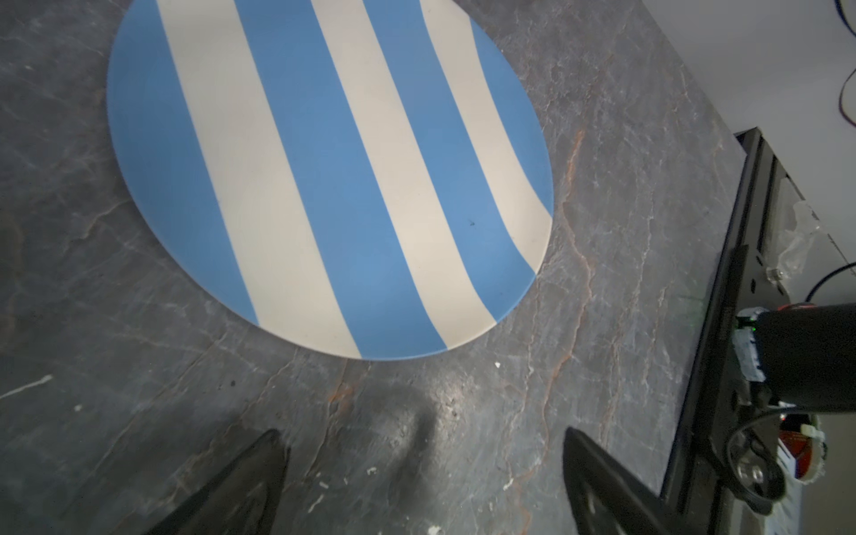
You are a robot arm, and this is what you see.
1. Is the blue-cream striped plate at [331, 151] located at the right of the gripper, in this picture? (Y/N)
N.
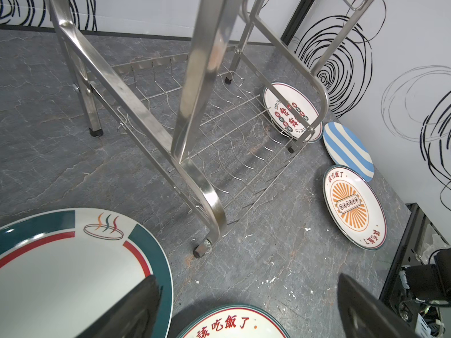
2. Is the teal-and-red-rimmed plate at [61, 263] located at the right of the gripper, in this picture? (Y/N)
N.
